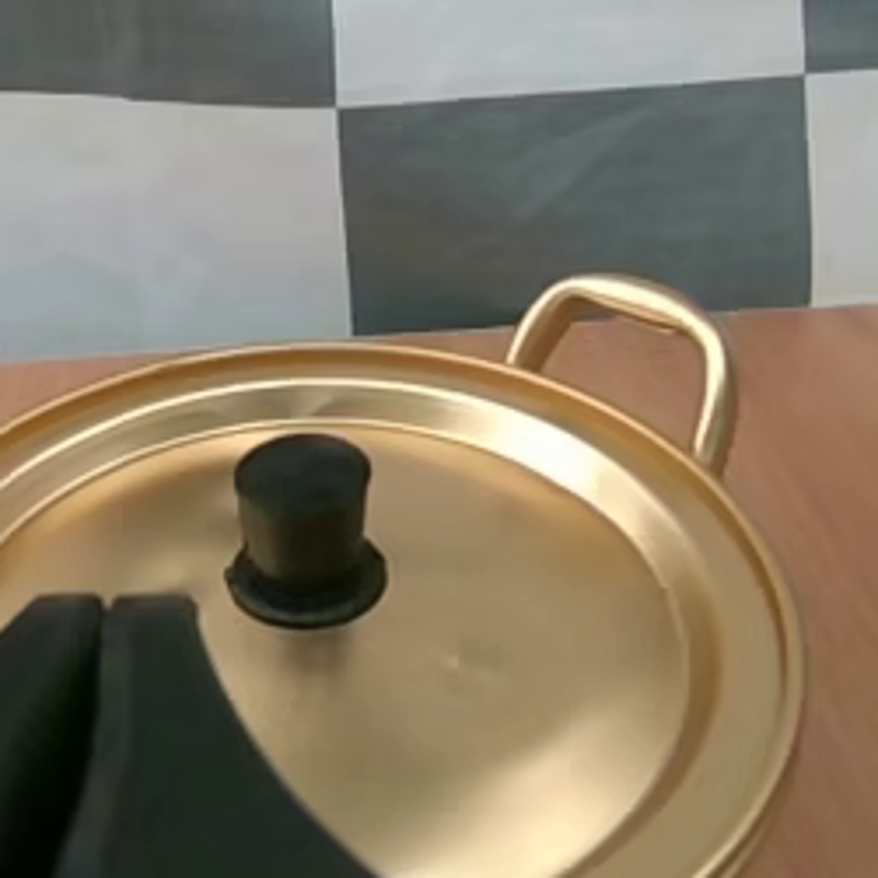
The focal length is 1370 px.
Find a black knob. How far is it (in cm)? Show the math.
Location: (309, 568)
Edge pixels: (306, 435), (306, 627)
Apparent span = 627 − 435 = 192 px
Actual span ≈ 3.3 cm
Distance from the camera = focal length × actual span / apparent span = 1370 × 3.3 / 192 = 23.5 cm
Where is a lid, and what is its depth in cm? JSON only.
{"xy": [519, 659], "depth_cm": 23.1}
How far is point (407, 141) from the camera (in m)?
0.450
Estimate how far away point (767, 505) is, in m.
0.368
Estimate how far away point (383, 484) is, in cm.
28.1
